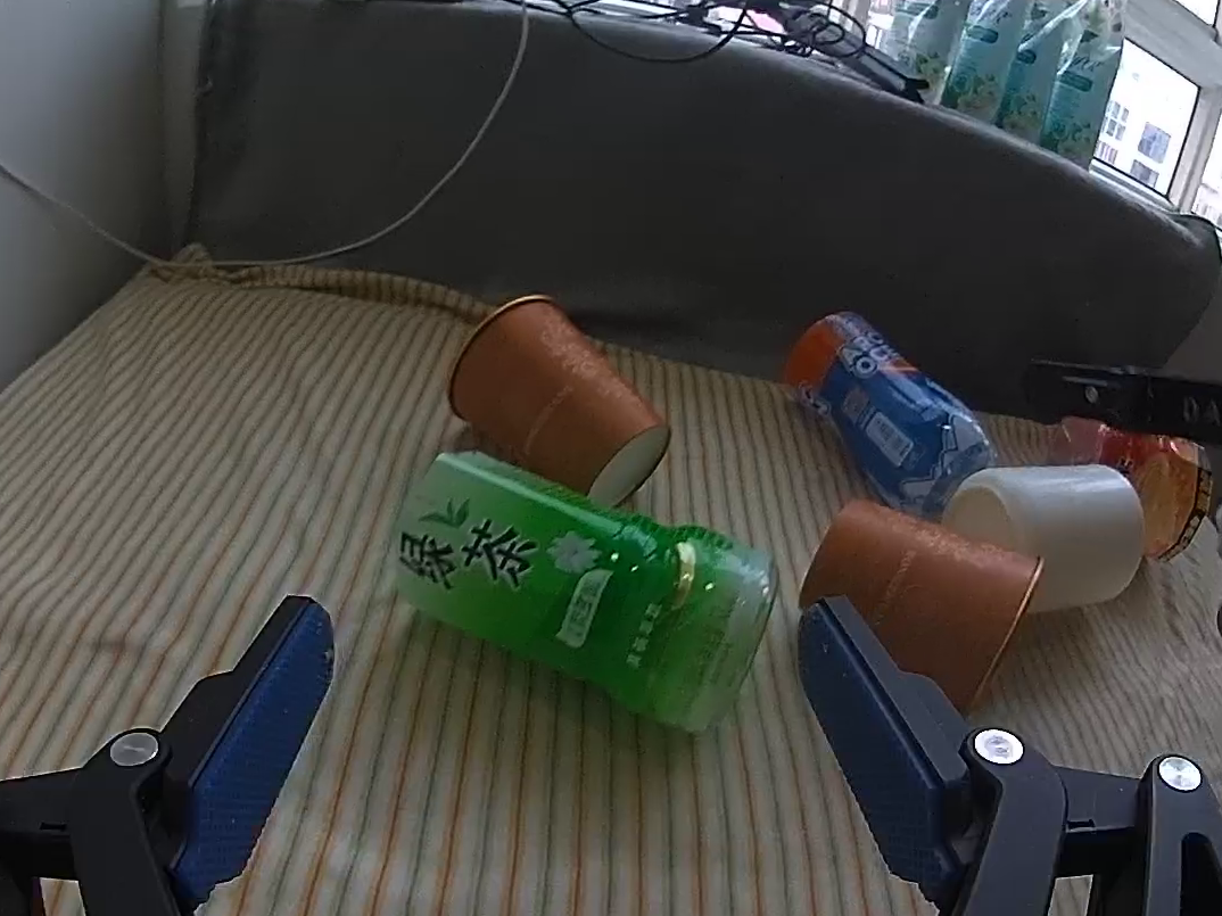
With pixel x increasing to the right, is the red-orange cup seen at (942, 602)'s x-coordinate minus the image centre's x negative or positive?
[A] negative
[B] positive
B
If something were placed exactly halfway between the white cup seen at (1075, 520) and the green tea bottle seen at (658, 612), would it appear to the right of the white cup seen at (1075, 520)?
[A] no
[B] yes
A
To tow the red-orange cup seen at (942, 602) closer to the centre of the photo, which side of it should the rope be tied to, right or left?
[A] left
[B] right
A
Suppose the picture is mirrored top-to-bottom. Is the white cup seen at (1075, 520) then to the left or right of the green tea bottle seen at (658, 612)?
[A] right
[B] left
A
